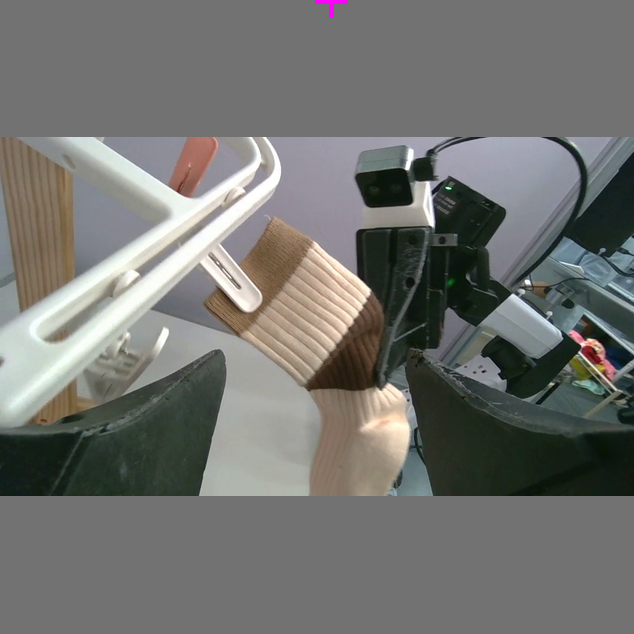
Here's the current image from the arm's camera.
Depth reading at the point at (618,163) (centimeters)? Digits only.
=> 61
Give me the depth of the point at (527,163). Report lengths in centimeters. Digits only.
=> 62
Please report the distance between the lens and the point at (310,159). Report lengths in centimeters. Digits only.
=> 61
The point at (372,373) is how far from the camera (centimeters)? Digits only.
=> 22
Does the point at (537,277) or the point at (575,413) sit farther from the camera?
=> point at (575,413)
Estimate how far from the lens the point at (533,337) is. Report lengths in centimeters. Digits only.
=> 43
